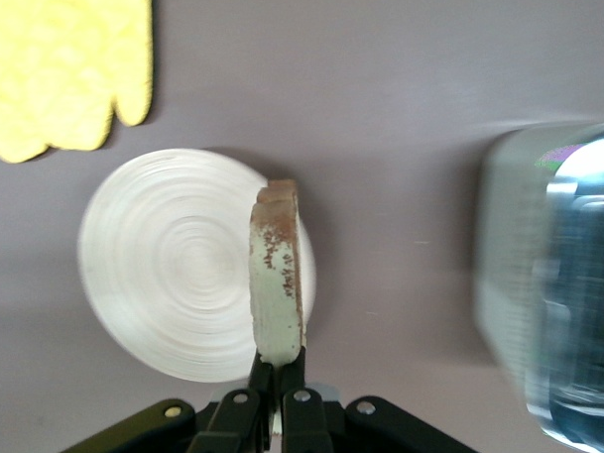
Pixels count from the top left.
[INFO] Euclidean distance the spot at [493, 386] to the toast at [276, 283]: 45.5cm
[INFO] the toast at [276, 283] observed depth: 14.8cm
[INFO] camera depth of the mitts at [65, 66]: 47.5cm
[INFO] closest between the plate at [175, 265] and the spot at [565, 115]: the spot at [565, 115]
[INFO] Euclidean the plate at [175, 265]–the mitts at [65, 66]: 28.1cm
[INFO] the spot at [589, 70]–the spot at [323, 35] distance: 27.8cm
